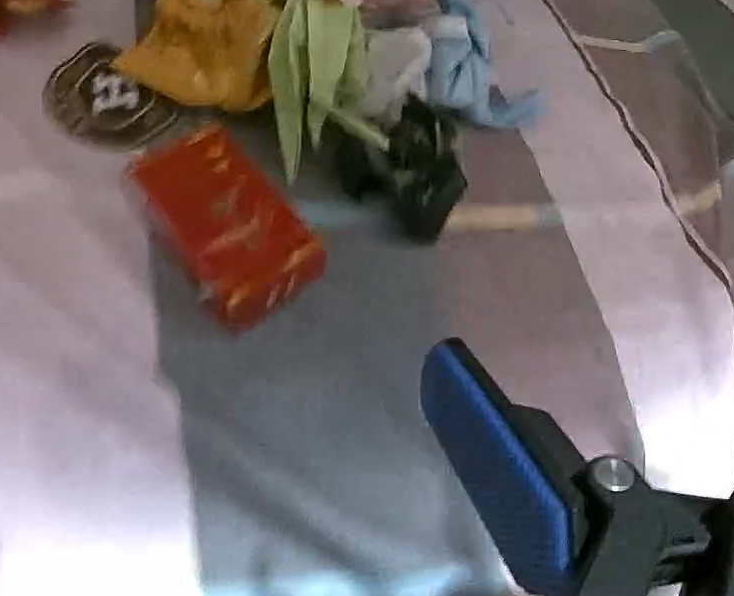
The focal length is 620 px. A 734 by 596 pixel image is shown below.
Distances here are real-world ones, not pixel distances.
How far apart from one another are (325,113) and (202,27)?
3.78 inches

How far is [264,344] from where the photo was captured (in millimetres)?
278

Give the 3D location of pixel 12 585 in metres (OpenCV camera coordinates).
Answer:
(-0.120, 0.117, 0.187)

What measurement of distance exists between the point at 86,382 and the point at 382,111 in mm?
198

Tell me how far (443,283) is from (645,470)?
17.4cm

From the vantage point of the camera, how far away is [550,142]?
44.8 centimetres

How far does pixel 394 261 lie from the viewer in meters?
0.33

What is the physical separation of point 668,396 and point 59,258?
372 mm

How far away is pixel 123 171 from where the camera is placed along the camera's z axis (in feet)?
0.95

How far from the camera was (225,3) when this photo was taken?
0.32 m

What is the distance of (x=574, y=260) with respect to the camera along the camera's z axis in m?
0.39

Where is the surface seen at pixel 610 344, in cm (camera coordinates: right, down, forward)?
(15.7, 3.5, 37.0)

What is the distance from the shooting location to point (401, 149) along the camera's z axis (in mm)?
317

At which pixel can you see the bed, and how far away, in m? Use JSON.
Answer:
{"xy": [36, 331], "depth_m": 0.234}

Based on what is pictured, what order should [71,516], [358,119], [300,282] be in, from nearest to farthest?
[71,516], [300,282], [358,119]

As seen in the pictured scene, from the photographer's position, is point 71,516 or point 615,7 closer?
point 71,516

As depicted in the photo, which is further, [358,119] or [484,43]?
[484,43]

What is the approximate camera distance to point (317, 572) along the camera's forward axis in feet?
0.79

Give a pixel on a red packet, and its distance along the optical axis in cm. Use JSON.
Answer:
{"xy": [226, 227], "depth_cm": 27.1}
